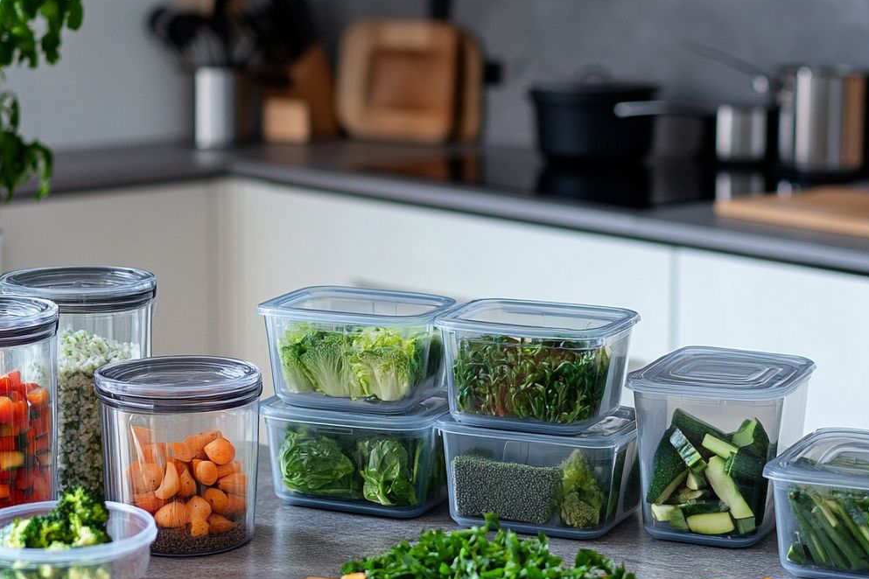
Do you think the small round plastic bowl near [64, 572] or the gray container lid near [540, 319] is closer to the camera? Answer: The small round plastic bowl.
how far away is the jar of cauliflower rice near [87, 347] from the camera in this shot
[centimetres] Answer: 175.1 centimetres.
